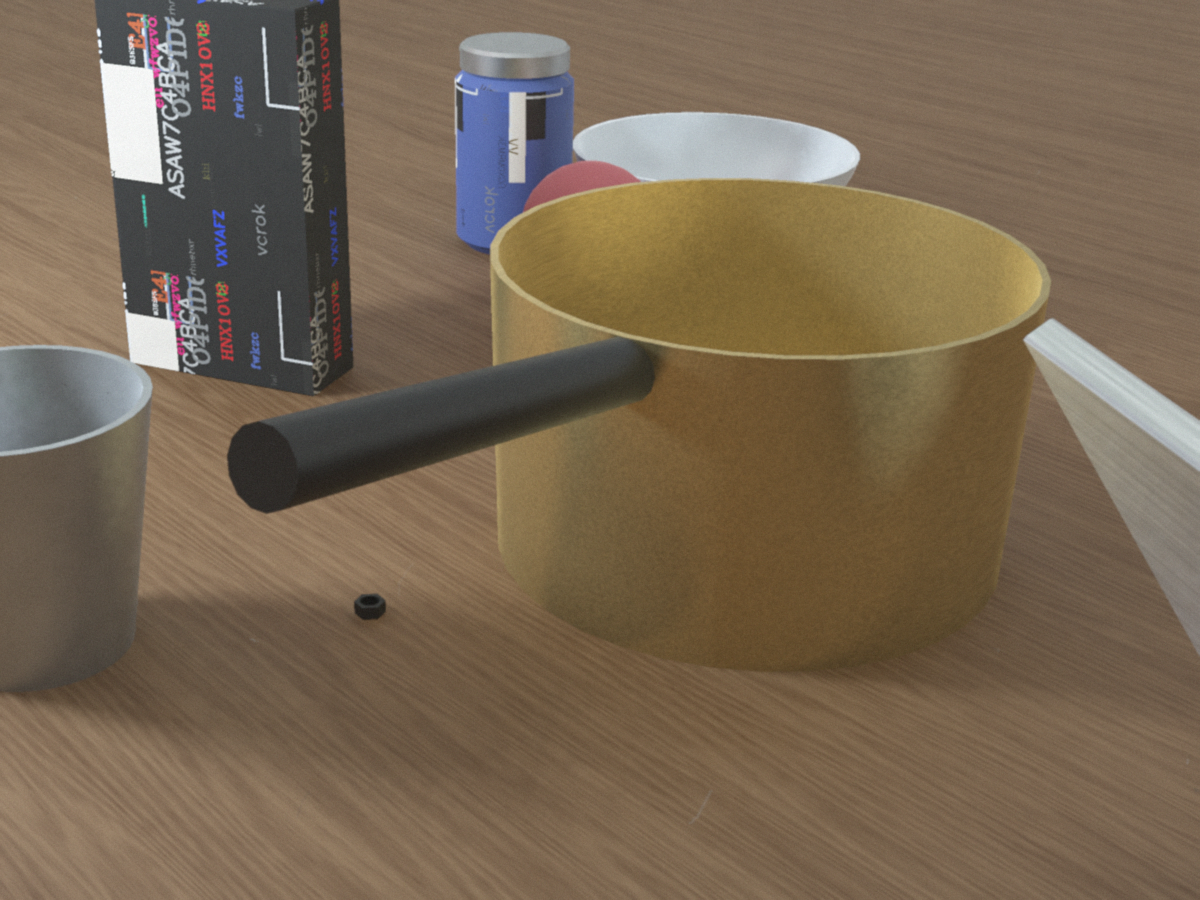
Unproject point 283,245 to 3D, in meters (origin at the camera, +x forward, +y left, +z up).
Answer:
(0.733, 0.139, 0.090)

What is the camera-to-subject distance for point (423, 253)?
94.9 centimetres

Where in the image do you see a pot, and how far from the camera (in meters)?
(720, 446), 0.526 meters

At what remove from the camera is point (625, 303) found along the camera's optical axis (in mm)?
696

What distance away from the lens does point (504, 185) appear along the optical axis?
92.4 centimetres

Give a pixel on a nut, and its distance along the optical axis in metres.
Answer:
(369, 606), 0.584 metres

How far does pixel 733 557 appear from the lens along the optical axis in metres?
0.54

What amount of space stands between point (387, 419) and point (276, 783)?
0.478 feet

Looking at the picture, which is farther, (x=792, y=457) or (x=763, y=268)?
(x=763, y=268)

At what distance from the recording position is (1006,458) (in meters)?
0.57

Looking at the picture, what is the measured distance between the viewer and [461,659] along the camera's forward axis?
564mm

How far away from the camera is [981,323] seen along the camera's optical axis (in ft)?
2.13

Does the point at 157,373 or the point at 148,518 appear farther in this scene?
the point at 157,373

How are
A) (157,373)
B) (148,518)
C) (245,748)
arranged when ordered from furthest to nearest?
(157,373)
(148,518)
(245,748)

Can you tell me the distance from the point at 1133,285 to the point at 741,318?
1.071ft

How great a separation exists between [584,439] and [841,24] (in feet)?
3.79

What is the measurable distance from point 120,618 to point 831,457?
0.784 feet

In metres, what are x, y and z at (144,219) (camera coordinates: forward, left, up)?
(0.754, 0.206, 0.105)

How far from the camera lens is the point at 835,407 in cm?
51.8
